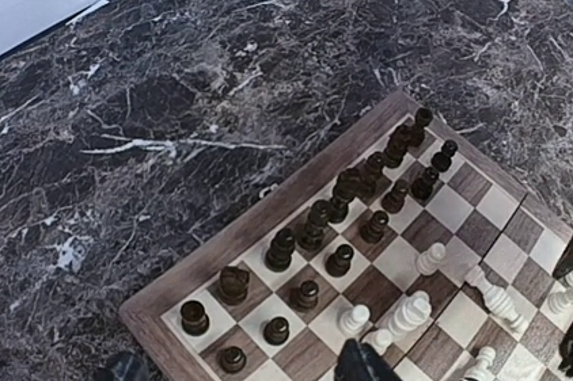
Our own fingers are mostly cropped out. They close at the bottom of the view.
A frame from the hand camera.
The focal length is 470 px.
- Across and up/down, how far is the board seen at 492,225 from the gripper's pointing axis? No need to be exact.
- 19 cm right, then 11 cm down
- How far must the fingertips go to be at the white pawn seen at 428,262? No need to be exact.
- 23 cm
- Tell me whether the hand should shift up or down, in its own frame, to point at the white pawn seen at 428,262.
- down
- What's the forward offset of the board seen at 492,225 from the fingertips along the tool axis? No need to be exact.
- 19 cm
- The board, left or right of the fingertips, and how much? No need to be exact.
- 19 cm right
